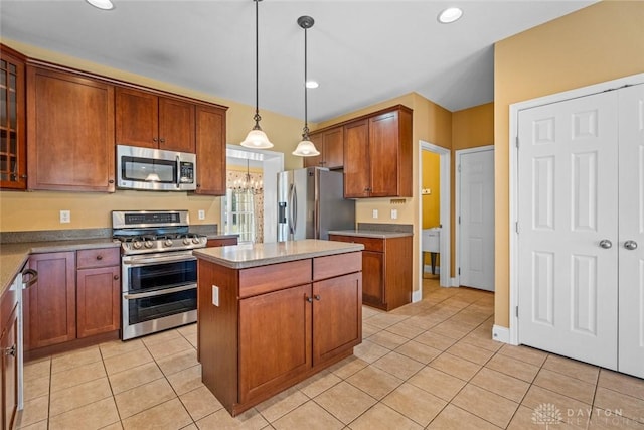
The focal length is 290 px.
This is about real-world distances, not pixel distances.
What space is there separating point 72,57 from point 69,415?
3.24 m

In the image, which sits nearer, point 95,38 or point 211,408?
point 211,408

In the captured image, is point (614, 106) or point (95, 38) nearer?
point (614, 106)

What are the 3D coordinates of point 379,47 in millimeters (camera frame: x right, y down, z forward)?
(567, -1637, 2887)

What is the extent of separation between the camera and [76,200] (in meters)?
3.02

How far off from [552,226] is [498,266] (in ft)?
1.91

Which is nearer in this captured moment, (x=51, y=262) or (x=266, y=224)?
(x=51, y=262)

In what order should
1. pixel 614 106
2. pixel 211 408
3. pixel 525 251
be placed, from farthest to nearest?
1. pixel 525 251
2. pixel 614 106
3. pixel 211 408

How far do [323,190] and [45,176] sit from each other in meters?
2.95

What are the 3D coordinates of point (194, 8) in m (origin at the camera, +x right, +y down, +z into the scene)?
(-1.00, -1.62, 2.31)

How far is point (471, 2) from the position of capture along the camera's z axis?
2.26m

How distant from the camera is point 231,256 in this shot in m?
1.83

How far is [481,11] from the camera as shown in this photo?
2.36 m

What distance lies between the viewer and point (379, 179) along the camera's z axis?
13.0ft

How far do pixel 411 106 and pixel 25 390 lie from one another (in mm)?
4580

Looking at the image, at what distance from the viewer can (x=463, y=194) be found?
181 inches

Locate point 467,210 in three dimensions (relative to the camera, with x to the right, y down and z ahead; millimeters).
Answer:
(2252, -62, 4562)

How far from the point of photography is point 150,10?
7.63 ft

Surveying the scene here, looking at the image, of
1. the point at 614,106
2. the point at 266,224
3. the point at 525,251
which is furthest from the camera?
the point at 266,224

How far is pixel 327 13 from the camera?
2381 mm

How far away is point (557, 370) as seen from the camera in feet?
7.40

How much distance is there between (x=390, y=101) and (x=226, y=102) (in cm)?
232

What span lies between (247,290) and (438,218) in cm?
468
